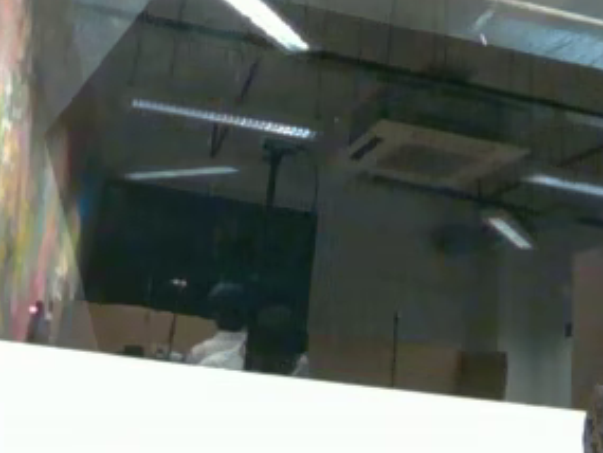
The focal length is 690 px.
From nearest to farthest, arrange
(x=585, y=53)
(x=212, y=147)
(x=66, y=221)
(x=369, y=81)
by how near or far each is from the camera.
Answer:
(x=66, y=221)
(x=212, y=147)
(x=369, y=81)
(x=585, y=53)

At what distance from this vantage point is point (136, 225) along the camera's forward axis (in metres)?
0.759

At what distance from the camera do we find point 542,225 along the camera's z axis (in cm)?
87.7

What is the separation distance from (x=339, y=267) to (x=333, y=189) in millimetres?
93

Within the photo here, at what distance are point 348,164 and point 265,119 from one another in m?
0.113

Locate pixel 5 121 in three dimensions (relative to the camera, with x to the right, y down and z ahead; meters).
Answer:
(-0.327, -0.116, 0.739)

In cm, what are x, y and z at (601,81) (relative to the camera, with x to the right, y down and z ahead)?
(41.0, -19.9, 93.7)

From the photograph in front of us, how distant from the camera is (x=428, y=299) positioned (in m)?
0.820

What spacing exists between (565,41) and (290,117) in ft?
1.367

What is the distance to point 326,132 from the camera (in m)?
0.832

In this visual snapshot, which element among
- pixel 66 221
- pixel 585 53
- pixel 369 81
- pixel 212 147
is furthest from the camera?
pixel 585 53

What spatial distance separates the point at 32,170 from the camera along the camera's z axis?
74.1cm

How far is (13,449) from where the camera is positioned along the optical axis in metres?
0.577

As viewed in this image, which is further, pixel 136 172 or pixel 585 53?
pixel 585 53

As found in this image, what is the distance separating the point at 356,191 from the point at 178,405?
0.328 meters

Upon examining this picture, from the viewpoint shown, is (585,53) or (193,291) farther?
(585,53)

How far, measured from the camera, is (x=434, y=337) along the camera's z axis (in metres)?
0.813

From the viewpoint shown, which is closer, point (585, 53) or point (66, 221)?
point (66, 221)

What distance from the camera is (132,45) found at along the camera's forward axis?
31.12 inches

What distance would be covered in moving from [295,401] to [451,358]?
0.220m

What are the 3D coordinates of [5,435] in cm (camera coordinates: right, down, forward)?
(-25.0, 17.5, 58.2)

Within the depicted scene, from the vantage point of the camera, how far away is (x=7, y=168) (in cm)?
73.4

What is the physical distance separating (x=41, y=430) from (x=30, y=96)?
0.365m
